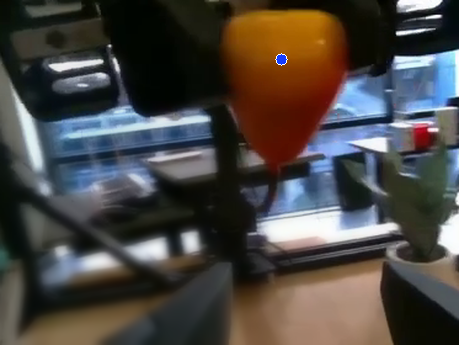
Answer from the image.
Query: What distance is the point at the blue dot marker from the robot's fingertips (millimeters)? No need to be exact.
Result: 57 millimeters
